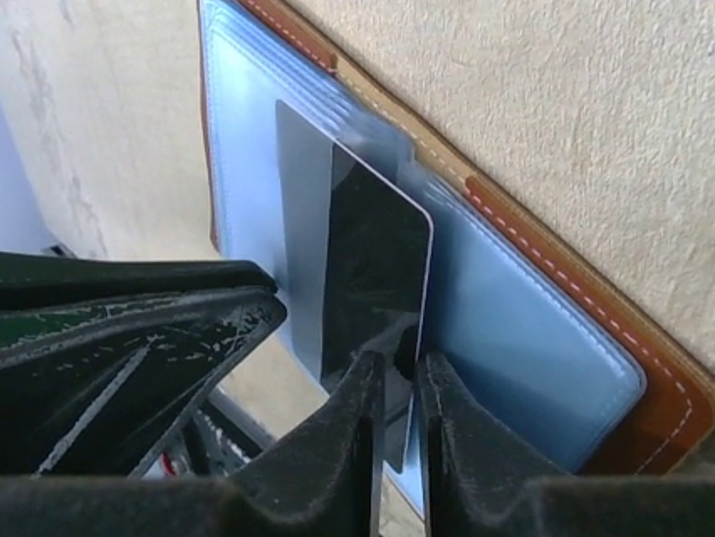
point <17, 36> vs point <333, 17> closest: point <333, 17>
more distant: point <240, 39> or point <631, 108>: point <240, 39>
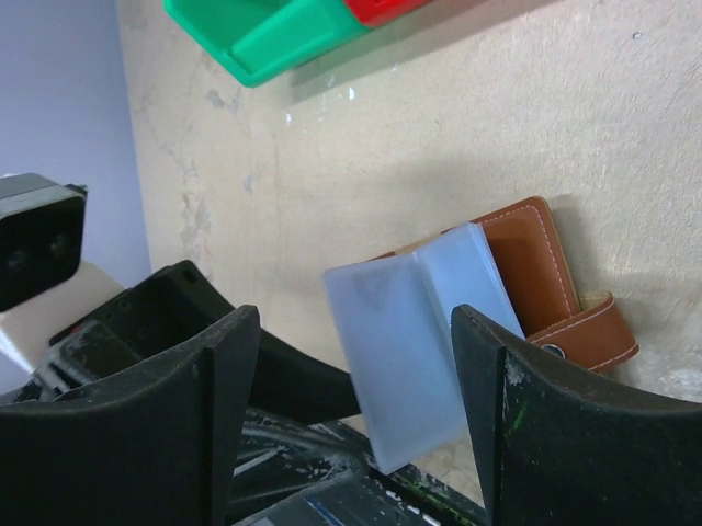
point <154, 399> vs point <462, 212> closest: point <154, 399>
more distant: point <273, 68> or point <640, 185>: point <273, 68>
